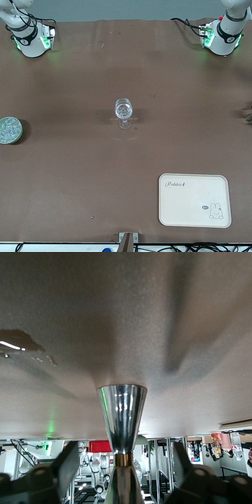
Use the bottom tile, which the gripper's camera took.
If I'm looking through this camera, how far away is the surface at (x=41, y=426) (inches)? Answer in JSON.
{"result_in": 18.3}
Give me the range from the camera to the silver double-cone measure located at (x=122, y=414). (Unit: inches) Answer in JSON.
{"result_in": 5.9}
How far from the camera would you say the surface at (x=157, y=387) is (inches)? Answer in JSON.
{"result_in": 6.3}
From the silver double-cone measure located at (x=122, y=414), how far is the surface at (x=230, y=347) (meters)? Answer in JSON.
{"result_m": 0.088}
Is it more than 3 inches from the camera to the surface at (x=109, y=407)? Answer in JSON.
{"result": true}
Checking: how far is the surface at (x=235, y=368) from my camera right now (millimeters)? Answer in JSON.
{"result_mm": 121}
